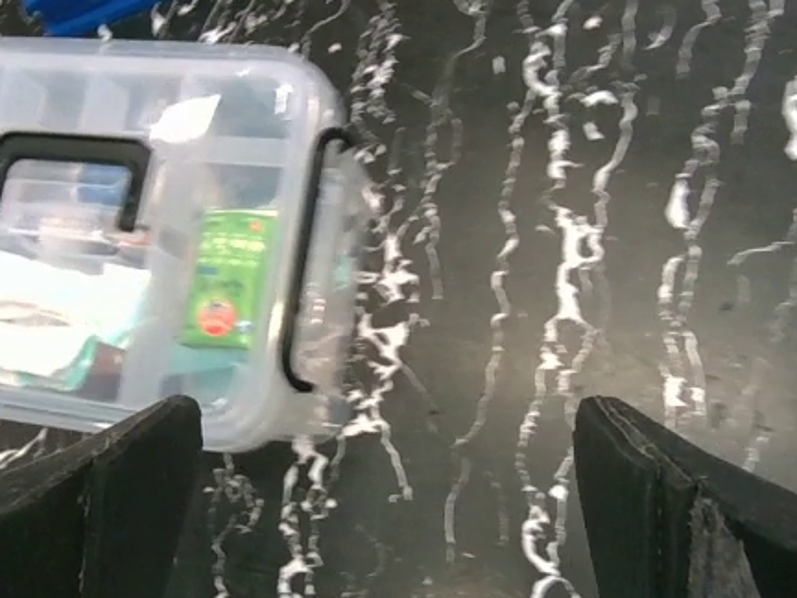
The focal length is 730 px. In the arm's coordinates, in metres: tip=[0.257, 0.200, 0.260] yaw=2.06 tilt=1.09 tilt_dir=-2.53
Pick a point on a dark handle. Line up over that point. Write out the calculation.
Dark handle: at (11, 146)
Where the gripper would land: (499, 448)
Error right in the picture ≈ -0.197 m
Error up in the picture ≈ 0.126 m
Picture right, in the arm's axes = (cos(yaw), sin(yaw)) = (cos(2.06), sin(2.06)) = (-0.470, 0.883)
Picture up, in the arm's axes = (-sin(yaw), cos(yaw)) = (-0.883, -0.470)
Move = error right × picture right + error up × picture up = -0.197 × (-0.470, 0.883) + 0.126 × (-0.883, -0.470) = (-0.019, -0.233) m
Target = tip + move = (0.257, 0.200) + (-0.019, -0.233) = (0.238, -0.033) m
Length of the move = √((-0.019)² + (-0.233)²) = 0.234 m
Lined up before moving (within 0.02 m)? 0.234 ≥ 0.02, so no
